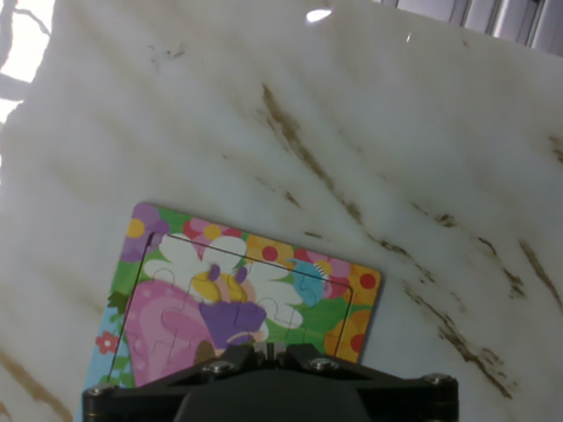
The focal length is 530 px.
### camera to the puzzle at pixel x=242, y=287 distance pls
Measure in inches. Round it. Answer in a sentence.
Looking through the camera, the puzzle at pixel x=242, y=287 is about 12 in away.

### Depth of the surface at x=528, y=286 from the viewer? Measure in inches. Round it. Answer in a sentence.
Looking through the camera, the surface at x=528, y=286 is about 12 in away.

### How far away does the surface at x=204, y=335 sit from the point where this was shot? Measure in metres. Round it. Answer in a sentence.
The camera sees the surface at x=204, y=335 at a depth of 0.31 m.

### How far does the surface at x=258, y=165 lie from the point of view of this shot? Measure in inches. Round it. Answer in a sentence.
Relative to the camera, the surface at x=258, y=165 sits at a depth of 12 in.

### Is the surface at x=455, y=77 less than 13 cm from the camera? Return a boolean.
false

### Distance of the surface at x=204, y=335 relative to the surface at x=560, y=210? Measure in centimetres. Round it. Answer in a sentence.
Measured point to point, the surface at x=560, y=210 and the surface at x=204, y=335 are 22 cm apart.

